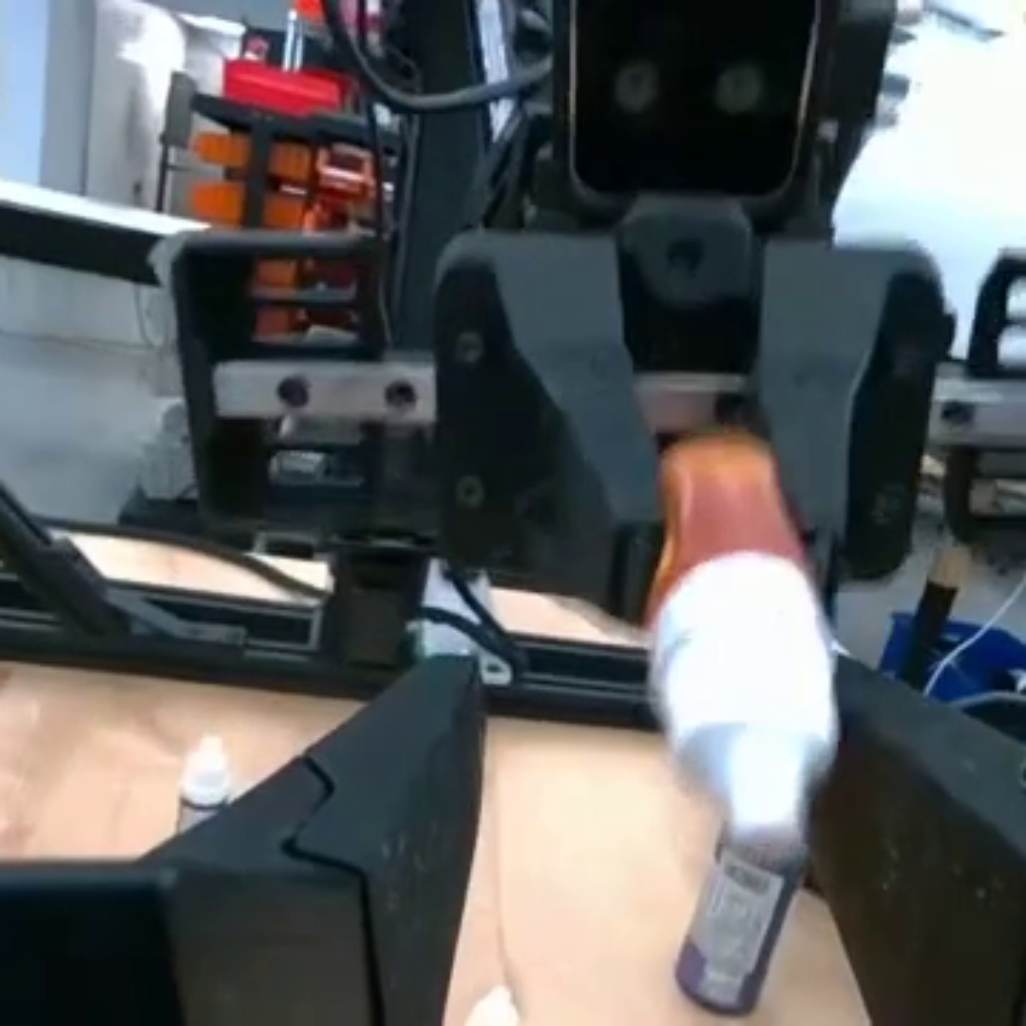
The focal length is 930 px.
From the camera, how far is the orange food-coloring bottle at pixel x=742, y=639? Approx. 8 cm.
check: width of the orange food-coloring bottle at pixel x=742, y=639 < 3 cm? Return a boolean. True
